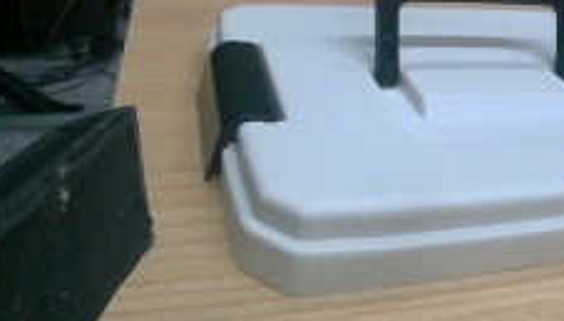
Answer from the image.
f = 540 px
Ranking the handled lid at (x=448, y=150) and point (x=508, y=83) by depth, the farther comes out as point (x=508, y=83).
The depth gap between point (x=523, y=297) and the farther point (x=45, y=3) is 138 centimeters.
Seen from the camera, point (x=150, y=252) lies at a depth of 18 centimeters.
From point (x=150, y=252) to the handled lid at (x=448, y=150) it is 11 centimeters.
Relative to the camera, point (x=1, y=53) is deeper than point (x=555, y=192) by 144 centimeters.
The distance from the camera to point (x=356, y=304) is 17 centimeters.
